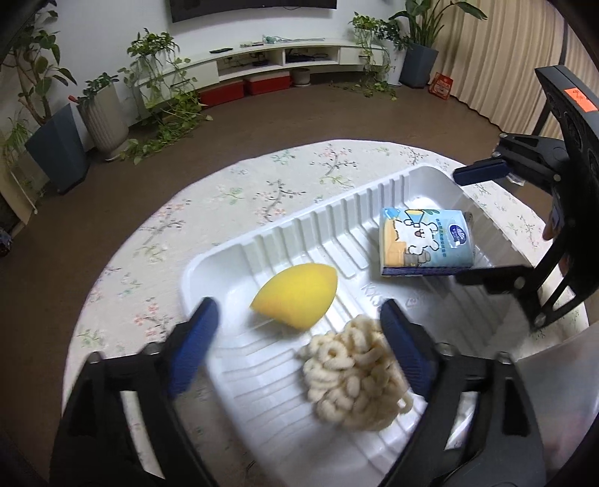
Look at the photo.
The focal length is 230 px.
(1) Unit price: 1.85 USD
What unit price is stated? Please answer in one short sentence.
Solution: The stated unit price is 1.85 USD.
(2) camera to the round floral-cloth table @ (232, 202) distance pls
No need to be exact. Answer in a sentence.
Solution: In this image, the depth of the round floral-cloth table @ (232, 202) is roughly 0.22 m.
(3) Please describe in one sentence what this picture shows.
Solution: Black gripper jaws with blue pads are positioned around a table in a room with potted plants, where several small items have been placed for handling.
(4) Tell me: the white ribbed tray @ (322, 225) or the low TV shelf @ (277, 56), which is nearer the camera? Answer in a sentence.
Solution: Between the white ribbed tray @ (322, 225) and the low TV shelf @ (277, 56), the lens is nearest to the white ribbed tray.
(5) What distance separates the tissue pack @ (425, 244) from the camera? No need to be exact. Answer in a sentence.
Solution: The tissue pack @ (425, 244) appears at a camera distance of 0.15 m.
(6) Compute the depth of the surface at (300, 114) in camera coordinates. No need to be exact. Answer in a sentence.
Solution: The camera is separated from the surface at (300, 114) by 1.28 m.
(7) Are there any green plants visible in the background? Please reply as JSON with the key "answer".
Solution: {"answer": "yes"}
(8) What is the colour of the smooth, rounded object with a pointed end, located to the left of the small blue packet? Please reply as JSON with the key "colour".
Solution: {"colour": "yellow"}
